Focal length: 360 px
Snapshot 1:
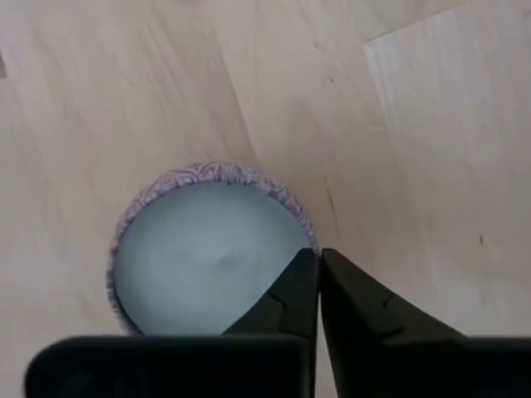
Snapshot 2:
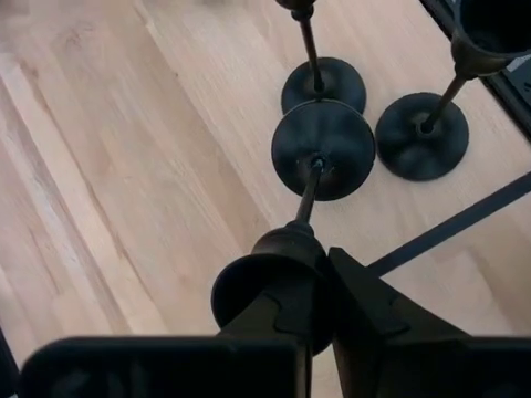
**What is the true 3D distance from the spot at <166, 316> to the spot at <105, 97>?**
0.320 m

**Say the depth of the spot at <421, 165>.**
0.260 m

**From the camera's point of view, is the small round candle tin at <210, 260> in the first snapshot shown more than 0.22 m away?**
no

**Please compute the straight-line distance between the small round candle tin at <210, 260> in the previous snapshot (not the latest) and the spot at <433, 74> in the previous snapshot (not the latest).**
0.091 m

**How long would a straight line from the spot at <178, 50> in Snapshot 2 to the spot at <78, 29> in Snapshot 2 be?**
0.174 m

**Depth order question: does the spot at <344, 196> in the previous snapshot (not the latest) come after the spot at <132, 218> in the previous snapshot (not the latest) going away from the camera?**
yes

